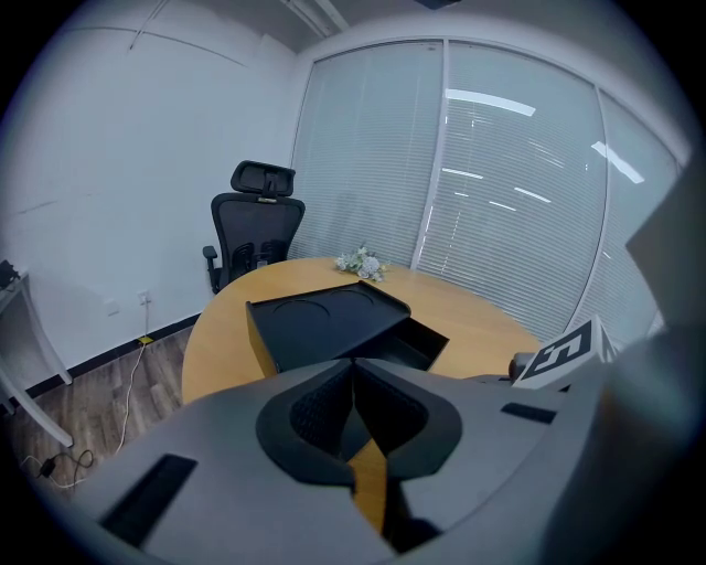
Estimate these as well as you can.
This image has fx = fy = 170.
Relative to the camera, the surface at (461, 281) sits at a depth of 0.822 m.
The distance from the camera to the surface at (420, 192) is 0.814 m.
Along the camera's viewing axis, the surface at (484, 191) is 0.657 m out.
The surface at (293, 156) lies at roughly 1.107 m from the camera.
